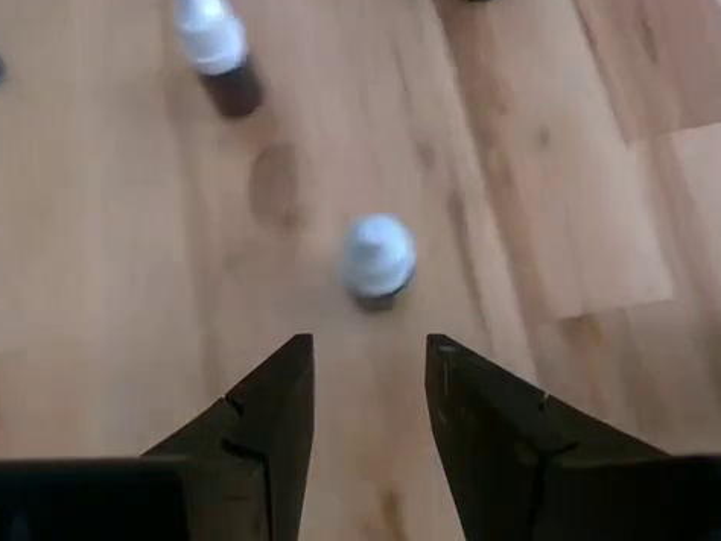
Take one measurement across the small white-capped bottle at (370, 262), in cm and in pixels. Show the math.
True span ≈ 1.8 cm
Edges: (341, 262), (416, 262)
Span in the image = 416 - 341 = 75 px
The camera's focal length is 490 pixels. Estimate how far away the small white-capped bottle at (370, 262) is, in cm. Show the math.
Depth = focal length × true span / span in the image = 490 × 1.8 / 75 = 11.8 cm
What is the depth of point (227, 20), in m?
0.14
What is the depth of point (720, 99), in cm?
15.2
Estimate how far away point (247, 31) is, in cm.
17.8
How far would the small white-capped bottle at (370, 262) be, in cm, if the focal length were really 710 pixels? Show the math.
Depth = focal length × true span / span in the image = 710 × 1.8 / 75 = 17.0 cm
